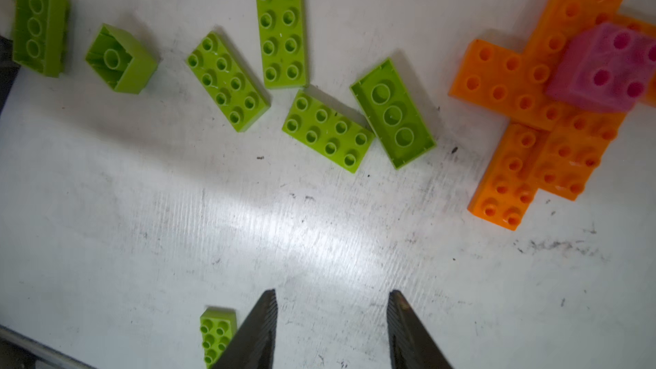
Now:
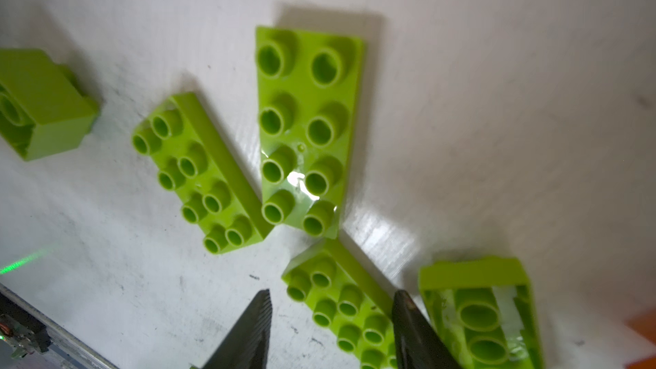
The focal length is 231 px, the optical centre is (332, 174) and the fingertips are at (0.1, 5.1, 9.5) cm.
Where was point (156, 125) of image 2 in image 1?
[204, 45]
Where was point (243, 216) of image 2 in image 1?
[253, 92]
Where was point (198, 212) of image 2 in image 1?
[226, 94]
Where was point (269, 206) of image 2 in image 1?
[268, 74]
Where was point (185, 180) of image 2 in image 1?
[217, 77]
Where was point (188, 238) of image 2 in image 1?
[212, 145]
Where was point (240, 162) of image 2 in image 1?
[247, 67]
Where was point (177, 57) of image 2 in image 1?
[211, 19]
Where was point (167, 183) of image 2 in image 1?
[207, 82]
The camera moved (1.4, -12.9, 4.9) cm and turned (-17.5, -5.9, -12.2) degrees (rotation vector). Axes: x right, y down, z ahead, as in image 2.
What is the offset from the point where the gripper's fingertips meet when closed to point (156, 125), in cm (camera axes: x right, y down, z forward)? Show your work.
Same point in image 1: (204, 45)
Lens distortion: small
With the camera's turn undone = (204, 45) rotated by (17.5, 5.9, 12.2) degrees = (247, -90)
Disparity in y = -90 - 125 = -215 px
Pixels from centre = -90 - 174 = -264 px
Depth = (focal length * move down - pixels from centre * move ahead) / disparity = (231 * (-12.9) - (-264) * 4.9) / (-215) = (-2979.9 - (-1293.6)) / (-215) = -1686.3 / (-215) = 7.8 cm
Right of the camera = (x - centre x) * depth / focal length = (156 - 332) * 7.8 / 231 = -5.9 cm
Down from the camera = (y - centre y) * depth / focal length = (125 - 174) * 7.8 / 231 = -1.7 cm
Offset = (right, down, depth) - fingertips = (-5.9, -1.7, 7.8) - (0.1, 5.1, 9.5) = (-6.0, -6.8, -1.7) cm
Between the fingers? no
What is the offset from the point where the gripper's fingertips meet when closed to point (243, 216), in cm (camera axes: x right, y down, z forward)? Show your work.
Same point in image 1: (253, 92)
Lens distortion: small
With the camera's turn undone = (253, 92) rotated by (17.5, 5.9, 12.2) degrees = (297, -12)
Disparity in y = -12 - 216 = -228 px
Pixels from centre = -12 - 174 = -186 px
Depth = (focal length * move down - pixels from centre * move ahead) / disparity = (231 * (-12.9) - (-186) * 4.9) / (-228) = (-2979.9 - (-911.4)) / (-228) = -2068.5 / (-228) = 9.1 cm
Right of the camera ~ -3.5 cm
Down from the camera ~ 1.5 cm
Offset = (right, down, depth) - fingertips = (-3.5, 1.5, 9.1) - (0.1, 5.1, 9.5) = (-3.6, -3.6, -0.4) cm
Between the fingers? no
